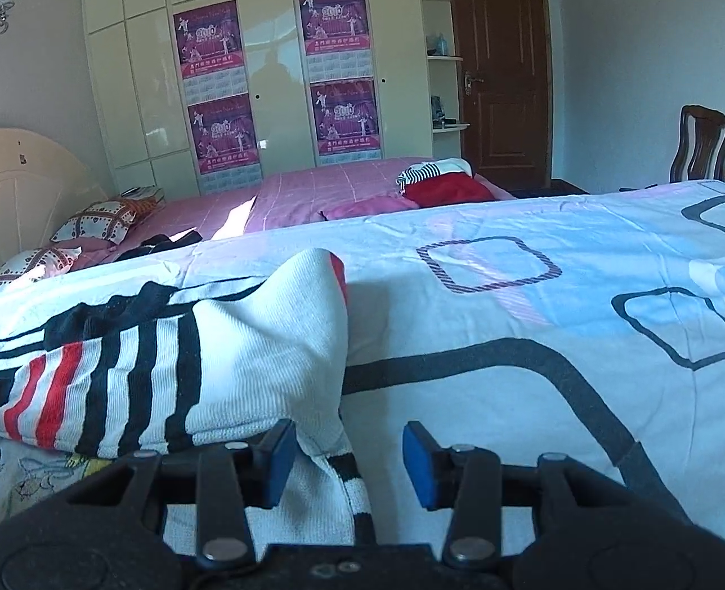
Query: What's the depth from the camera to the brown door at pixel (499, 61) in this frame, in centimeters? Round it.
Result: 285 centimeters
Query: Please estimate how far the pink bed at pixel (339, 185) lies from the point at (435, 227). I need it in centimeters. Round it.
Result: 131 centimeters
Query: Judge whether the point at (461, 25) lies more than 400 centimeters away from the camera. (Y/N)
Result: N
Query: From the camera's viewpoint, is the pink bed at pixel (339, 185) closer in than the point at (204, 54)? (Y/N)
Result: Y
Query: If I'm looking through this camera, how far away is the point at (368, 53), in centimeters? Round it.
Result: 232 centimeters
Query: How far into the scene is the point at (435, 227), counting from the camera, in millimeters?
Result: 477 millimeters
